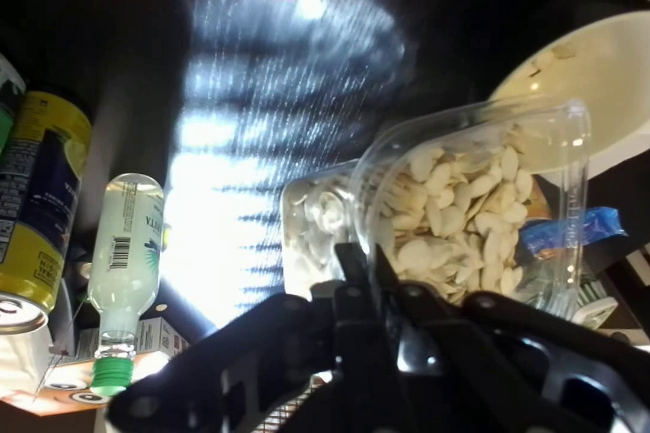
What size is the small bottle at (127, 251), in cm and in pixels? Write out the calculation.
Real size ≈ 17.1 cm
Endpoints: (107, 396), (139, 174)
Size in the image = sqrt((139 - 107)^2 + (396 - 174)^2) = 224 px
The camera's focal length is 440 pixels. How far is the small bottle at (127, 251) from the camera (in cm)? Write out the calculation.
Depth = focal length * real size / size in the image = 440 * 17.1 / 224 = 33.6 cm
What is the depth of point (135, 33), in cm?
26.8
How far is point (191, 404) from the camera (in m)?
0.086
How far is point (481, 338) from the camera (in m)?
0.098
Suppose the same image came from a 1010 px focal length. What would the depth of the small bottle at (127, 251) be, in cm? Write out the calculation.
Depth = focal length * real size / size in the image = 1010 * 17.1 / 224 = 77.1 cm
